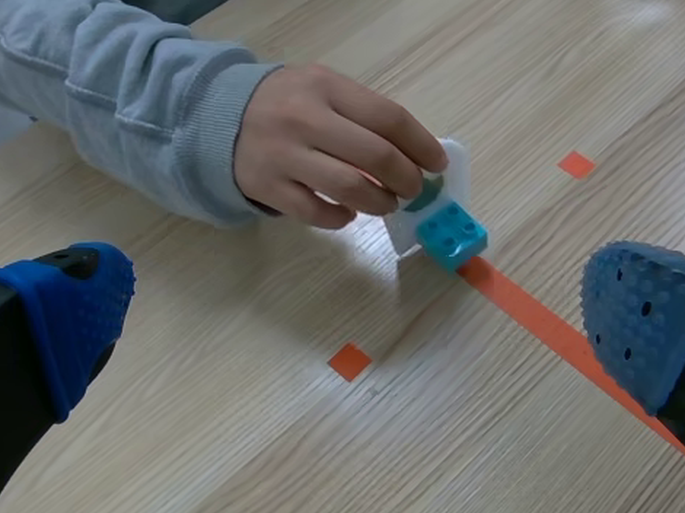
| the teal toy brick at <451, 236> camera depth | 363 millimeters |
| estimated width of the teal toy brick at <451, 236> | 37 millimeters |
